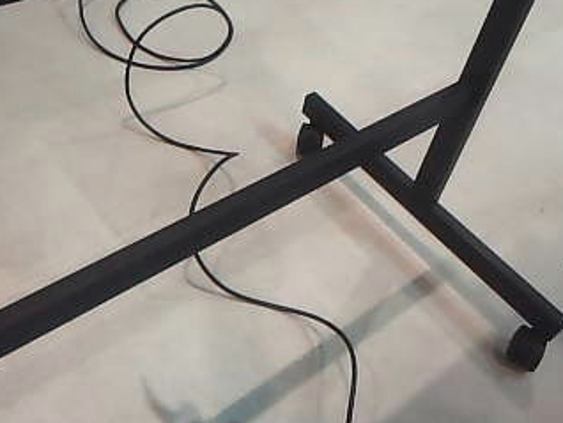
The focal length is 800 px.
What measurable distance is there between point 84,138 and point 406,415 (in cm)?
65.7

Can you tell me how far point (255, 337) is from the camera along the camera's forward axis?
111.7cm

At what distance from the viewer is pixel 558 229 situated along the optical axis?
134.9cm

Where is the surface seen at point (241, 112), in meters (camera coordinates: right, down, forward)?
(-0.071, -0.175, 1.411)

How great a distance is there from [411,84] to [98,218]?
2.232 ft

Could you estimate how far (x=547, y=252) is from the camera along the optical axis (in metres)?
1.310

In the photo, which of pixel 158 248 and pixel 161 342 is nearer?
pixel 158 248

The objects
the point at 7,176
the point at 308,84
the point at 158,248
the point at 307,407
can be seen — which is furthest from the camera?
the point at 308,84

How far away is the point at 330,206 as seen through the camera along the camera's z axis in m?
1.297

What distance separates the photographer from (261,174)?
131.5 centimetres

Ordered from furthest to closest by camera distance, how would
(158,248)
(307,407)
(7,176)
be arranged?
(7,176) → (307,407) → (158,248)

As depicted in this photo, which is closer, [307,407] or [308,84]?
[307,407]

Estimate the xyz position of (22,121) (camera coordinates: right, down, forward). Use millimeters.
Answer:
(-422, -147, 1306)

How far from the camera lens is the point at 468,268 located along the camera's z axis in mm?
1256

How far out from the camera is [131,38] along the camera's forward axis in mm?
1494

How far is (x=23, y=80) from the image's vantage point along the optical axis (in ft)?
4.491

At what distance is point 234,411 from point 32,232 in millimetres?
392

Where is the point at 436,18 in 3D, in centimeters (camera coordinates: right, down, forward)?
(33.9, -42.1, 172.2)

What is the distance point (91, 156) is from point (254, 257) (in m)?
0.315

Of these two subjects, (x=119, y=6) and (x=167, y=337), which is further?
(x=119, y=6)

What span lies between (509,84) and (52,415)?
1.079 meters

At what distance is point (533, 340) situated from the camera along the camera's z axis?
43.80 inches

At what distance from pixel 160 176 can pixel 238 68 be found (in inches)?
12.51
